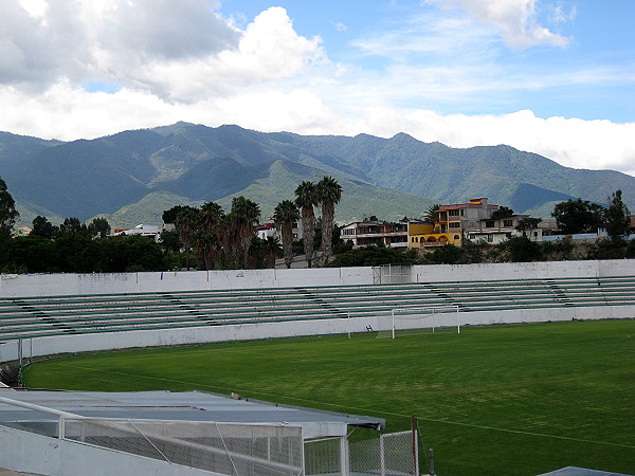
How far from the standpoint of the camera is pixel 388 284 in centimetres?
6231

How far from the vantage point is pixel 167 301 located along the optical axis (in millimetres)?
52562

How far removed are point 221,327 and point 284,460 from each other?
38221 millimetres

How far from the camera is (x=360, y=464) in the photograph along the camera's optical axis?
10.5 m

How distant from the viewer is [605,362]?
2861 centimetres

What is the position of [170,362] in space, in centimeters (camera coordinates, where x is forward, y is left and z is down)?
(3494, 651, 552)

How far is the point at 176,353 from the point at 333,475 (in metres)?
31.2

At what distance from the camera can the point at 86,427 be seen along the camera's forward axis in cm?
830

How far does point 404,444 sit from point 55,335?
113 feet

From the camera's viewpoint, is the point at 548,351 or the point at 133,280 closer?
the point at 548,351

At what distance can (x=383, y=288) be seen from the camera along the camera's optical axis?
2394 inches

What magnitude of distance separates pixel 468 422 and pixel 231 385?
10136 mm

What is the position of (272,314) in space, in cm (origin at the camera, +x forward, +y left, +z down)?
(5256, 300, 512)

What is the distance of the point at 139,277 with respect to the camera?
54.2 m

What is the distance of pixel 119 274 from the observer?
175ft

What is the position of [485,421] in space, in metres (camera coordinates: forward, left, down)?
(18.08, -3.85, 4.22)

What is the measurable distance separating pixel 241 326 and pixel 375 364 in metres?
18.6

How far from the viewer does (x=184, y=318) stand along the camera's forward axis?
49.5m

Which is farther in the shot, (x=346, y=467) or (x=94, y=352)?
(x=94, y=352)

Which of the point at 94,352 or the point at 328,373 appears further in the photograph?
the point at 94,352

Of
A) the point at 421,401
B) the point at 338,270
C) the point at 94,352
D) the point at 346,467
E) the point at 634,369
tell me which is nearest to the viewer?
the point at 346,467

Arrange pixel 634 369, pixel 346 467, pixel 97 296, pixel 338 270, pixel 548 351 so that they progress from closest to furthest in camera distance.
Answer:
1. pixel 346 467
2. pixel 634 369
3. pixel 548 351
4. pixel 97 296
5. pixel 338 270

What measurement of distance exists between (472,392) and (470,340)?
19.2m
